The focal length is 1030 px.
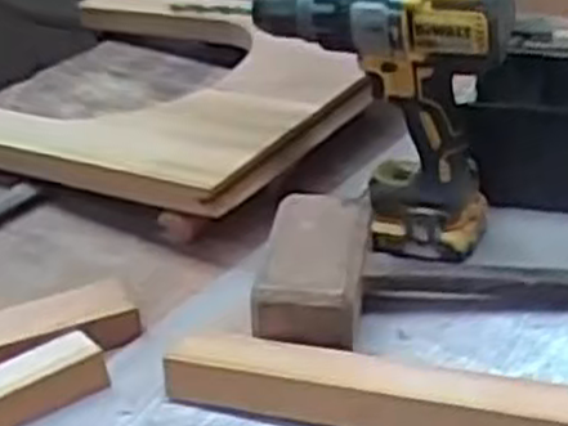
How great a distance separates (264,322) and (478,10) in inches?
10.93

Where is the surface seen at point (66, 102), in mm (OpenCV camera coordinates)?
(-257, -131, 1258)

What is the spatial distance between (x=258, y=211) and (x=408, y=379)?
0.932 feet

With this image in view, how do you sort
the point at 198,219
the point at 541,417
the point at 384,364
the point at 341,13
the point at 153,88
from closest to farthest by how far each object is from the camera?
the point at 541,417 → the point at 384,364 → the point at 341,13 → the point at 198,219 → the point at 153,88

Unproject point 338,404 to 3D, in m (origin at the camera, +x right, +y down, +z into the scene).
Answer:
(0.036, 0.129, 0.694)

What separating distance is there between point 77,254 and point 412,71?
36.6cm

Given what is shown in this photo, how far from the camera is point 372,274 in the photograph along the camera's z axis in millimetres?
806

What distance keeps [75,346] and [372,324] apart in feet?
0.734

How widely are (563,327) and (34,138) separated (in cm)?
54.3

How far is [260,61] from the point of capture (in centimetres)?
103.7

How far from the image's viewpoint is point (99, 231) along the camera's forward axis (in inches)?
38.72

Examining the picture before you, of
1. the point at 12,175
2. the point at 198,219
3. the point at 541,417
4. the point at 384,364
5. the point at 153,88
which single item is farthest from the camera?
the point at 153,88

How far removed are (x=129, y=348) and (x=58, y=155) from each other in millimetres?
259

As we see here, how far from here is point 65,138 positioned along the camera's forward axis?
0.997 meters

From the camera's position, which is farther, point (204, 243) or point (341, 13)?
point (204, 243)

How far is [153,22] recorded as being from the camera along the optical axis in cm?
135.6

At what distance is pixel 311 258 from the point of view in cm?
83.5

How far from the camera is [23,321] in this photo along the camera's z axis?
82.4 centimetres

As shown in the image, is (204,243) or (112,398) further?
(204,243)

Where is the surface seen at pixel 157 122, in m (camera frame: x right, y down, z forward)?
(-0.117, -0.084, 0.982)

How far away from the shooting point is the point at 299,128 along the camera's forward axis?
0.919 metres

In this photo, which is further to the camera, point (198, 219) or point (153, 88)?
point (153, 88)

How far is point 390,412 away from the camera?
67.6 centimetres
